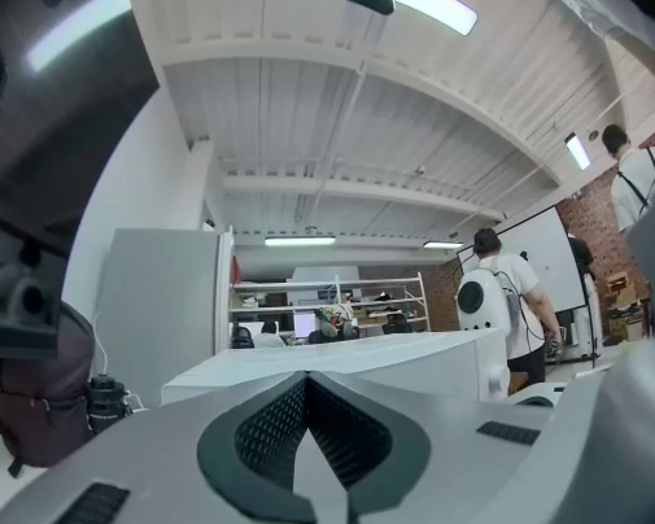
Operator: How far is the spot at (186, 171) from me, looking through this camera? A rough figure will do. Don't use digits.
Robot: one hundred forty-one centimetres
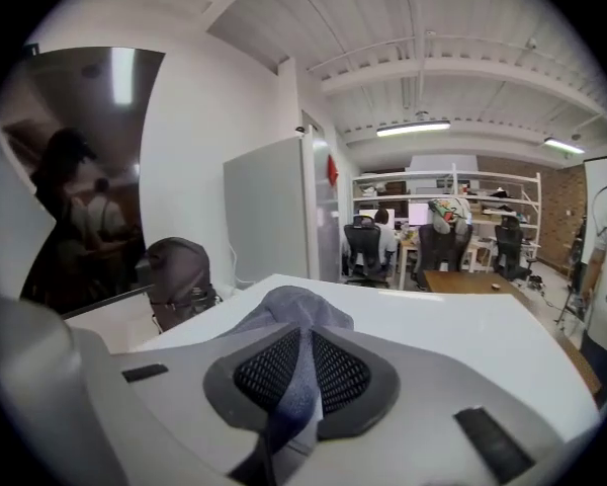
Operator: How far is the spot at (416, 184) from me, looking through this camera? A rough figure will do. Don't use digits.
Robot: three hundred thirty-five centimetres
